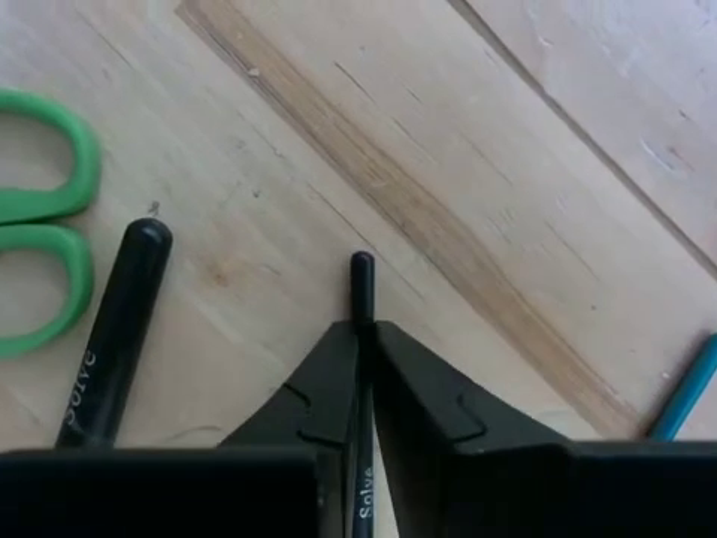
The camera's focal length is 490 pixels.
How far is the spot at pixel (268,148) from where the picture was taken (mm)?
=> That's 102 mm.
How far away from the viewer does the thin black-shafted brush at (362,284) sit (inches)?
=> 4.1 in.
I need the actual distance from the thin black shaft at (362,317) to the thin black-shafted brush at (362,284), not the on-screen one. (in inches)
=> Around 0.3 in, point to point.
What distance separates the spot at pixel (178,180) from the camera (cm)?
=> Depth: 10.1 cm.
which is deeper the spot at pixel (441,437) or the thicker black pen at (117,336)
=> The thicker black pen at (117,336) sits farther back.
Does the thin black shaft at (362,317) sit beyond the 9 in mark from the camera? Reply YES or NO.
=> NO
